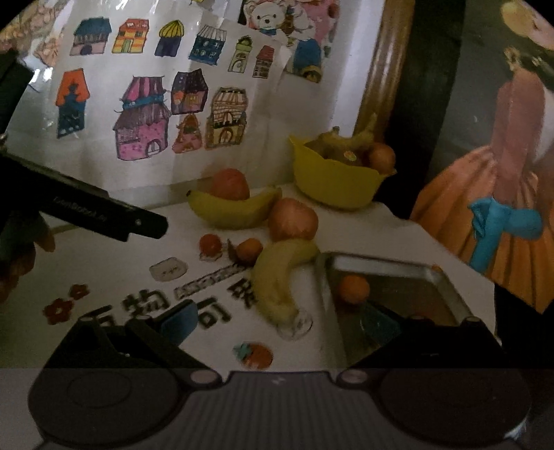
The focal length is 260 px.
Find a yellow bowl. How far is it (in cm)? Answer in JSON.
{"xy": [329, 181], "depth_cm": 43.6}
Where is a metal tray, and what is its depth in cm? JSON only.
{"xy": [407, 288], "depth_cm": 30.7}
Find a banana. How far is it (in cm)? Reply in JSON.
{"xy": [276, 261], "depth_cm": 25.9}
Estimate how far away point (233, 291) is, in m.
0.247
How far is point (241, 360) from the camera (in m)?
0.182
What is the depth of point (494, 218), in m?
0.544
